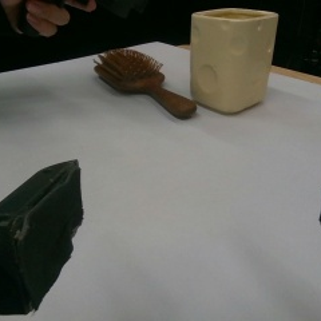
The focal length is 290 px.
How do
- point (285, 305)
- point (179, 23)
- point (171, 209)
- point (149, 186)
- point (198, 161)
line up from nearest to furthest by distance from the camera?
point (285, 305) → point (171, 209) → point (149, 186) → point (198, 161) → point (179, 23)

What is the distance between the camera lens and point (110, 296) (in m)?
0.170

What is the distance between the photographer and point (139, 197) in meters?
0.241

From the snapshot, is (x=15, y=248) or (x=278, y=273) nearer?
(x=15, y=248)

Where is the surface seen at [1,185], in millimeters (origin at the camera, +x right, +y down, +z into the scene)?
(-141, 22, 263)

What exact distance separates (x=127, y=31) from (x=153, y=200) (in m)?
1.108

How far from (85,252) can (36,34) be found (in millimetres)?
276

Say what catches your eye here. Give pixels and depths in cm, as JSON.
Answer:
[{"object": "brush", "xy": [139, 76], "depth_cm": 42.6}]

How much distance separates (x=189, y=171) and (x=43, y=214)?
20.1cm

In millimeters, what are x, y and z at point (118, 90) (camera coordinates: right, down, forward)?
(-63, -106, 443)

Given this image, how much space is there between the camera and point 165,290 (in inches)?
6.72

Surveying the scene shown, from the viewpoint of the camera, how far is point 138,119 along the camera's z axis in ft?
1.179

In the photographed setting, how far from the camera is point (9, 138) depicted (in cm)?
33.4

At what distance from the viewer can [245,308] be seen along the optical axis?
0.159m

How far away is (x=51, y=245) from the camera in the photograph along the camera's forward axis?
0.252 ft

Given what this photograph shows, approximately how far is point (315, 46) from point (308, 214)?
184.8 cm

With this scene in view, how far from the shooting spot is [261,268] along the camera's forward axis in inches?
7.05

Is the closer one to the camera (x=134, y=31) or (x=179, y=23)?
(x=134, y=31)
